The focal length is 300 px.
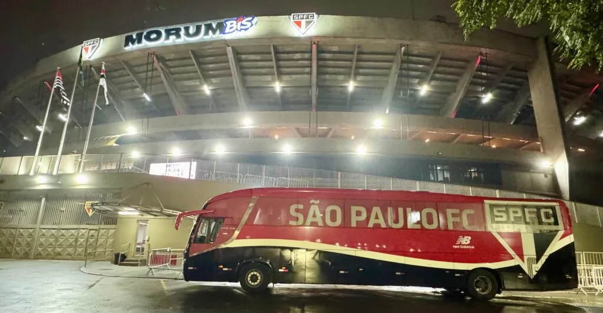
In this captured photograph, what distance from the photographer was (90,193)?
18.7m

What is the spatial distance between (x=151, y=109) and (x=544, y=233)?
30.6 metres

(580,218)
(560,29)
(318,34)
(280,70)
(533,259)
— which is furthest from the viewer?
(280,70)

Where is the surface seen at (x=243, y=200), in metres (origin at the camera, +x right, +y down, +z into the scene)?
(-1.89, 1.43, 9.88)

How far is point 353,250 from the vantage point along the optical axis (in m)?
9.49

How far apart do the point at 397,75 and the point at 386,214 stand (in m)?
16.3

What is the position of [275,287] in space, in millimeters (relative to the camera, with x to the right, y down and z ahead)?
(-910, 4675, 10750)

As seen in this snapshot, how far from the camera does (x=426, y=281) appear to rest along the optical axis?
9.41 m

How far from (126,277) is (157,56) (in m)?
17.1

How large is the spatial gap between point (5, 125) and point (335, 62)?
3489 cm

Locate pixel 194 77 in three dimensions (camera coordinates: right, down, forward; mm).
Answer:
(-8939, -6539, 25172)

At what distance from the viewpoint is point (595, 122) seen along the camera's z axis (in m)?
27.9

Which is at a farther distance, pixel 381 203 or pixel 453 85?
pixel 453 85

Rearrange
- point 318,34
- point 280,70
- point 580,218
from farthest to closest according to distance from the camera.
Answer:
point 280,70, point 318,34, point 580,218

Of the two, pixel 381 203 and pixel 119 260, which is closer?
pixel 381 203

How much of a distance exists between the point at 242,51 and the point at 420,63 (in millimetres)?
13496

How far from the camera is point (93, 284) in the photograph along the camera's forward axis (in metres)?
10.0

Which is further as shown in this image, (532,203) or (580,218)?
(580,218)

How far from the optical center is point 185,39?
846 inches

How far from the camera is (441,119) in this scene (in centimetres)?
2383

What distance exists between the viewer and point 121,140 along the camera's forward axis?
1059 inches

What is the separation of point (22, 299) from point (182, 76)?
67.3 feet

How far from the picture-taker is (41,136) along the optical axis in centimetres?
2053
